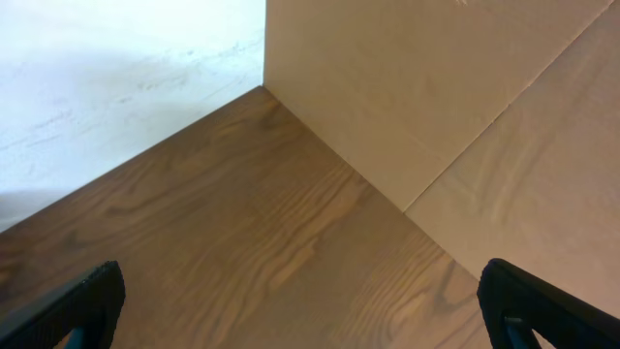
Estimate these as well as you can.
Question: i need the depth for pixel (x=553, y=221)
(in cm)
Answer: About 38.0 centimeters.

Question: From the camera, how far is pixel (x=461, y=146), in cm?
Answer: About 41.8 centimeters.

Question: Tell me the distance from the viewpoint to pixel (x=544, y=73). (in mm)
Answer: About 300 millimeters.

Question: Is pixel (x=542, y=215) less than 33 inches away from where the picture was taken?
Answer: Yes.

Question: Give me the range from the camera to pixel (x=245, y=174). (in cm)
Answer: About 60.2 centimeters.

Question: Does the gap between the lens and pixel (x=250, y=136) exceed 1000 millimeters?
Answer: No.

